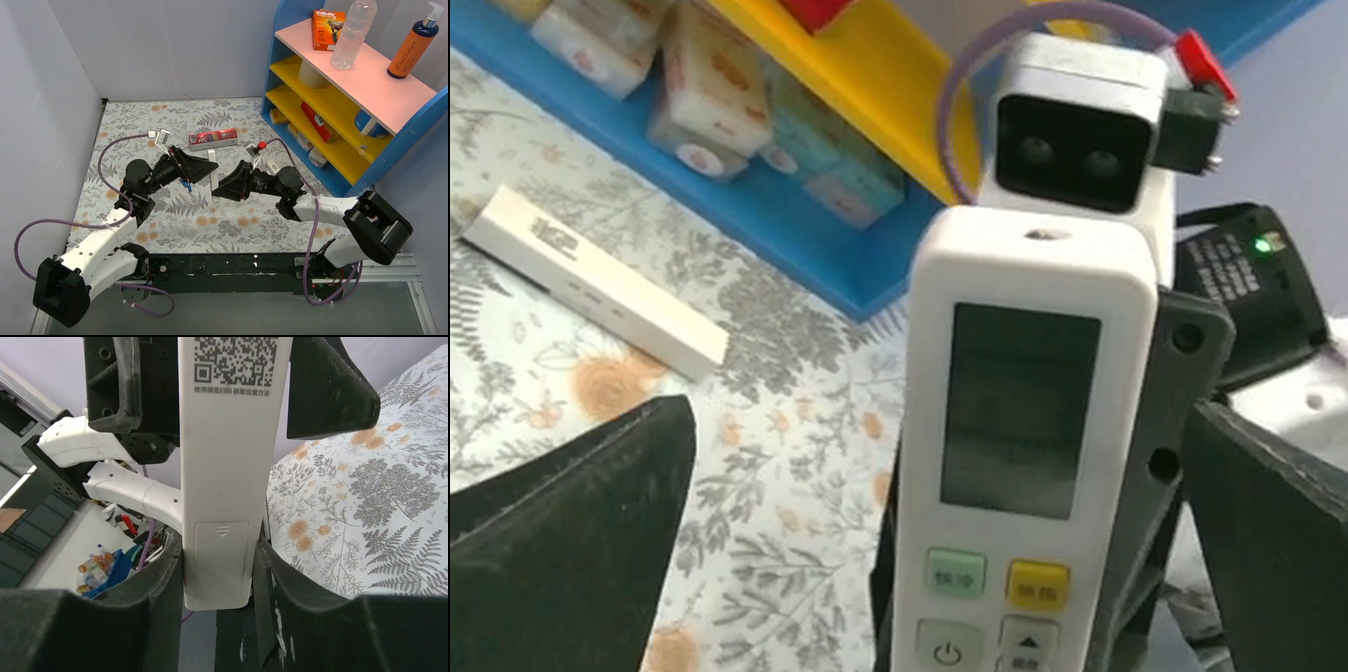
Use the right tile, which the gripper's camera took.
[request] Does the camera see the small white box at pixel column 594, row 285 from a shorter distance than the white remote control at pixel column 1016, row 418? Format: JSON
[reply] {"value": false}
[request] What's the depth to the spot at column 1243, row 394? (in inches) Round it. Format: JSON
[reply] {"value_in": 14}
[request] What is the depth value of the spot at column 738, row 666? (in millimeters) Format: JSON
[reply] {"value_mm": 433}
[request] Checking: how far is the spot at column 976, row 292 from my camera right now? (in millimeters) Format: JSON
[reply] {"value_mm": 118}
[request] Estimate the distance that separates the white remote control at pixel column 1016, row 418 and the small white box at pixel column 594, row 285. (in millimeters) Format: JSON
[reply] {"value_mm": 381}
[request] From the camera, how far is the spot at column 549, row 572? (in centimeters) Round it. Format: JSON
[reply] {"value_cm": 10}
